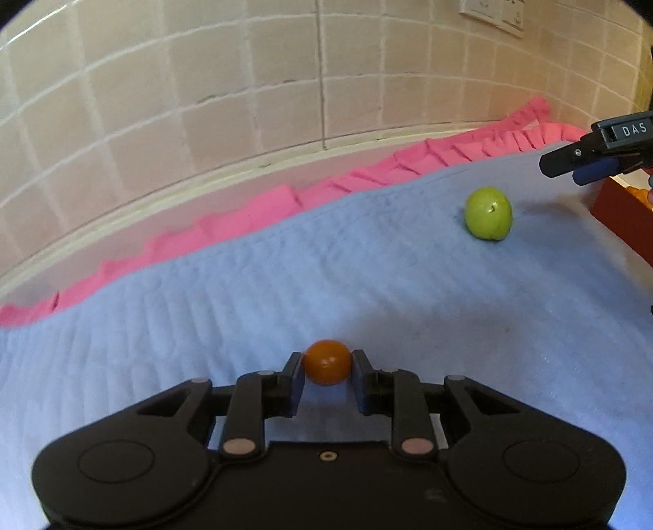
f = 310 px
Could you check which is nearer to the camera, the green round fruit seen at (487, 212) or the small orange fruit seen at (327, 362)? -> the small orange fruit
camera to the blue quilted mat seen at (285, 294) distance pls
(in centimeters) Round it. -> about 21 centimeters
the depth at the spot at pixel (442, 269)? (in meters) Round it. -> about 0.22 meters
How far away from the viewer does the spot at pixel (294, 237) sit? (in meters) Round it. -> about 0.25 meters
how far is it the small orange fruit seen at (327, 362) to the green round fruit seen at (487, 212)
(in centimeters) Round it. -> about 19 centimeters
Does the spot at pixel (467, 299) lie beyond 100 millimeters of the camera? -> yes
